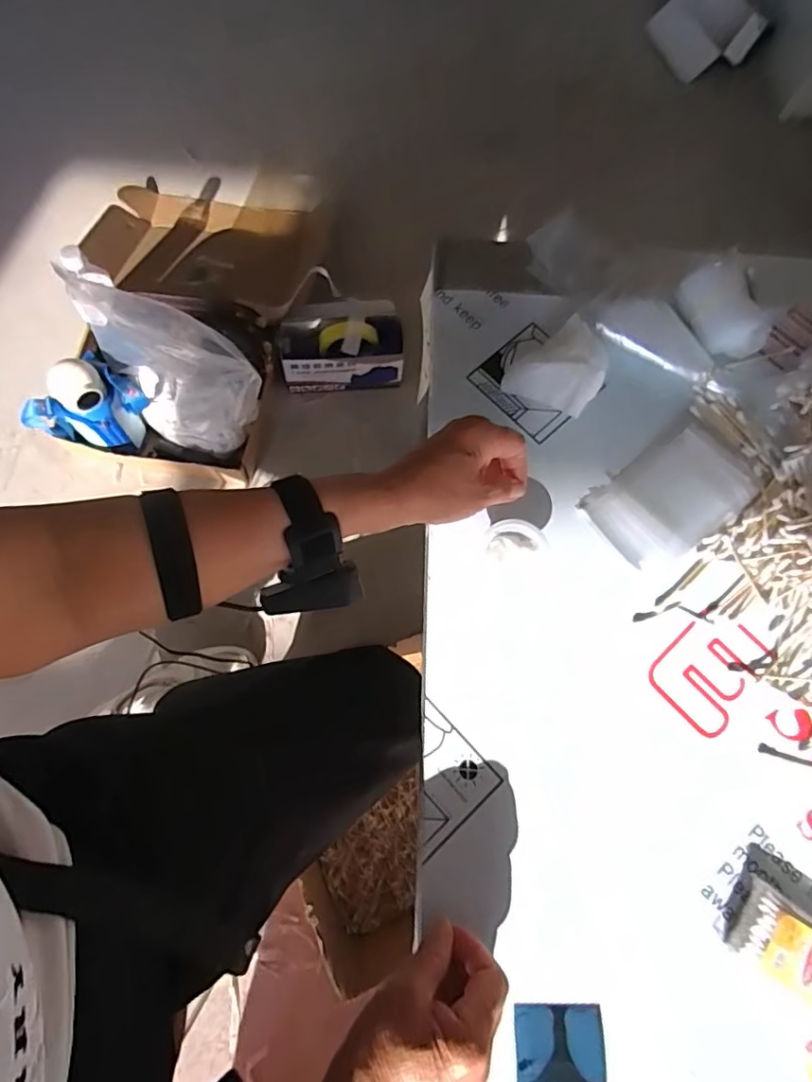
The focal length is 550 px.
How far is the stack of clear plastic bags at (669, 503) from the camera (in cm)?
47.5
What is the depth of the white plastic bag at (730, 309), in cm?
50.7
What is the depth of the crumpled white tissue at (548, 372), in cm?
48.4
